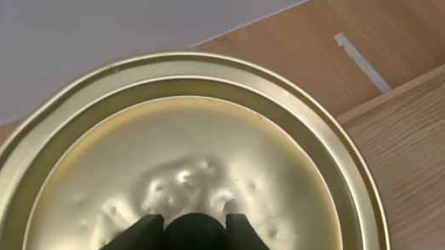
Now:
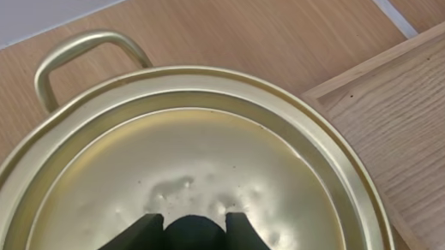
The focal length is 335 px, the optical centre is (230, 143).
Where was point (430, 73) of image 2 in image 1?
[399, 122]
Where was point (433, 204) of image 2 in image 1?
[396, 230]
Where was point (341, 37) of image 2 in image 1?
[326, 92]
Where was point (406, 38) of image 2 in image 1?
[381, 92]
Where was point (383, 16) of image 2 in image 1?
[362, 74]
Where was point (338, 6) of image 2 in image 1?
[325, 66]
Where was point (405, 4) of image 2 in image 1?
[382, 64]
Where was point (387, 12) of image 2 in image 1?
[365, 71]
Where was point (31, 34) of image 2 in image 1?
hidden
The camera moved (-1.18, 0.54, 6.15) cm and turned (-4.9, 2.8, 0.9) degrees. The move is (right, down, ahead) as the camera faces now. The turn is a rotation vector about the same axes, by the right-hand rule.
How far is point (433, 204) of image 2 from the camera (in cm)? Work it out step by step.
Match in image 1: (396, 230)
Lens distortion: small
With the camera's turn undone = (396, 230) rotated by (4.9, -2.8, -0.9) degrees = (374, 196)
Shift in x = 374 - 433 = -59 px
Pixels from centre = 374 - 230 = 144 px
Depth = (focal length * move right - pixels from centre * move ahead) / shift = (335 * (-1.18) - 144 * 6.15) / (-59) = (-395.3 - 885.6) / (-59) = -1280.9 / (-59) = 21.7 cm
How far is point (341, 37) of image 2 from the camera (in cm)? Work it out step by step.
Match in image 1: (326, 92)
Lens distortion: small
With the camera's turn undone = (326, 92) rotated by (4.9, -2.8, -0.9) degrees = (309, 62)
Shift in x = 309 - 341 = -32 px
Pixels from centre = 309 - 230 = 79 px
Depth = (focal length * move right - pixels from centre * move ahead) / shift = (335 * (-1.18) - 79 * 6.15) / (-32) = (-395.3 - 485.85) / (-32) = -881.15 / (-32) = 27.5 cm
